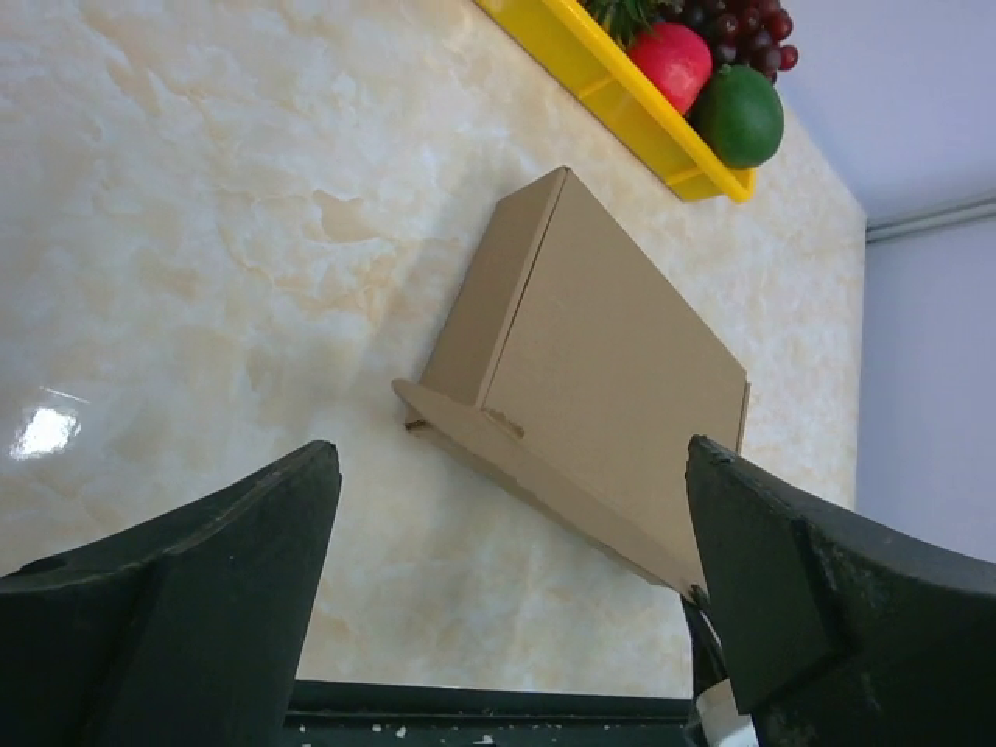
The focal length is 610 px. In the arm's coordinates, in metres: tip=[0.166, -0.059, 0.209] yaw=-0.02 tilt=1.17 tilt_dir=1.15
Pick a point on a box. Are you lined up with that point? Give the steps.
Box: pixel (571, 380)
Where the gripper would land if lowered vertically: (238, 457)
Error right in the image: about 0.164 m
Error up in the image: about 0.044 m
Image right, in the arm's axes = (cos(yaw), sin(yaw)) = (cos(-0.02), sin(-0.02)) = (1.000, -0.020)
Image up, in the arm's axes = (-sin(yaw), cos(yaw)) = (0.020, 1.000)
Move = error right * image right + error up * image up = 0.164 * (1.000, -0.020) + 0.044 * (0.020, 1.000) = (0.165, 0.041) m
Goal = tip + move = (0.166, -0.059) + (0.165, 0.041) = (0.331, -0.018) m
Distance to move = sqrt(0.165^2 + 0.041^2) = 0.170 m
Lined up (within 0.02 m)? 0.170 >= 0.02, so no
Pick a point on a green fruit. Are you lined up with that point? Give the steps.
Green fruit: pixel (738, 117)
Where the gripper would land if lowered vertically: (238, 457)
Error right in the image: about 0.333 m
Error up in the image: about 0.266 m
Image right, in the arm's axes = (cos(yaw), sin(yaw)) = (cos(-0.02), sin(-0.02)) = (1.000, -0.020)
Image up, in the arm's axes = (-sin(yaw), cos(yaw)) = (0.020, 1.000)
Move = error right * image right + error up * image up = 0.333 * (1.000, -0.020) + 0.266 * (0.020, 1.000) = (0.338, 0.259) m
Goal = tip + move = (0.166, -0.059) + (0.338, 0.259) = (0.504, 0.200) m
Distance to move = sqrt(0.338^2 + 0.259^2) = 0.426 m
Lined up (within 0.02 m)? 0.426 >= 0.02, so no
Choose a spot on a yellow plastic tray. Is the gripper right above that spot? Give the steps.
Yellow plastic tray: pixel (557, 31)
Where the gripper would land if lowered vertically: (238, 457)
Error right in the image: about 0.185 m
Error up in the image: about 0.297 m
Image right, in the arm's axes = (cos(yaw), sin(yaw)) = (cos(-0.02), sin(-0.02)) = (1.000, -0.020)
Image up, in the arm's axes = (-sin(yaw), cos(yaw)) = (0.020, 1.000)
Move = error right * image right + error up * image up = 0.185 * (1.000, -0.020) + 0.297 * (0.020, 1.000) = (0.191, 0.293) m
Goal = tip + move = (0.166, -0.059) + (0.191, 0.293) = (0.357, 0.234) m
Distance to move = sqrt(0.191^2 + 0.293^2) = 0.350 m
Lined up (within 0.02 m)? 0.350 >= 0.02, so no
